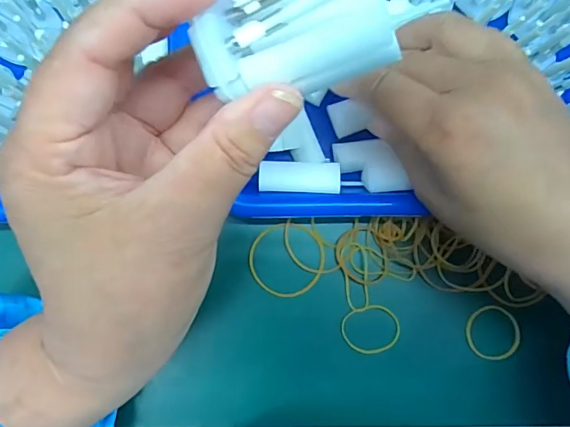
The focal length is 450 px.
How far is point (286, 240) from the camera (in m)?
0.265
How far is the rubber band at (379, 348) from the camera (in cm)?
27.0
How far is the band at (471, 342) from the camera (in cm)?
27.3
